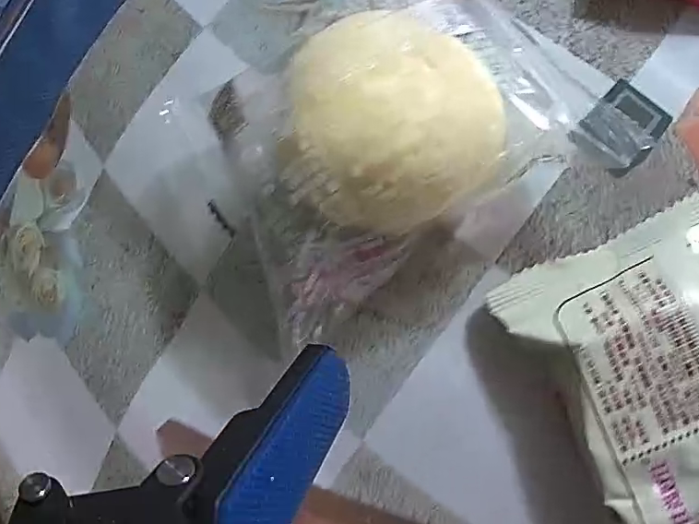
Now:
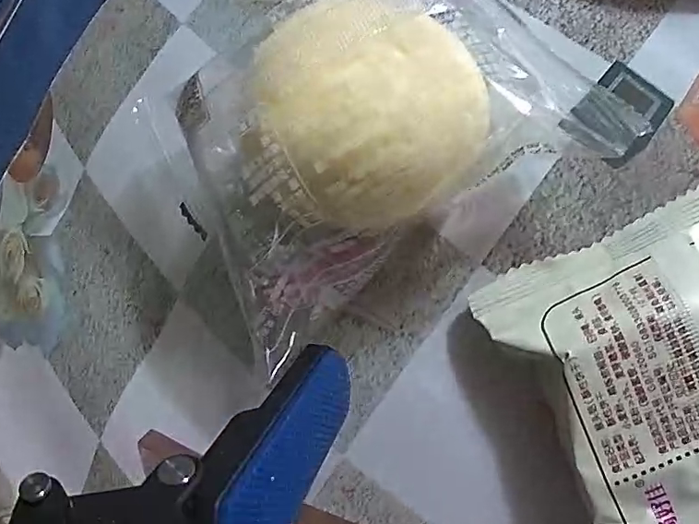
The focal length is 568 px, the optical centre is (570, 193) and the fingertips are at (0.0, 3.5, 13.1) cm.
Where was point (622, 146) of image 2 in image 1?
[627, 157]
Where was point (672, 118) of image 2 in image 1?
[670, 132]
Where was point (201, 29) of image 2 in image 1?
[224, 35]
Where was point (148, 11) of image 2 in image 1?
[170, 14]
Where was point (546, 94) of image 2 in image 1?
[559, 108]
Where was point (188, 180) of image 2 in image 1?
[217, 180]
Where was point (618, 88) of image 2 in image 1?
[621, 103]
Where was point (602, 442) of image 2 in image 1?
[612, 423]
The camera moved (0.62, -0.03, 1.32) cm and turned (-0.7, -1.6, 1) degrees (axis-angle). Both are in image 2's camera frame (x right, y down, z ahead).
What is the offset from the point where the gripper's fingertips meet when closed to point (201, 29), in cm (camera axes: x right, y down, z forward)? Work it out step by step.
Same point in image 1: (224, 35)
Lens distortion: too large to triangulate
Depth by eye ~ 15.2 cm
Right of the camera ~ -12.1 cm
Down from the camera ~ -5.4 cm
From the fingertips = (right, down, depth) - fingertips = (-12.1, -5.4, 15.2) - (0.0, 3.5, 13.1) = (-12.1, -8.9, 2.1) cm
Between the fingers? no
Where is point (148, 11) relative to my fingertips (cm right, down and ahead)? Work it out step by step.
Same point in image 1: (170, 14)
Lens distortion: too large to triangulate
Depth by eye ~ 15.4 cm
Right of the camera ~ -15.1 cm
Down from the camera ~ -6.5 cm
From the fingertips = (right, down, depth) - fingertips = (-15.1, -6.5, 15.4) - (0.0, 3.5, 13.1) = (-15.1, -10.0, 2.3) cm
Between the fingers? no
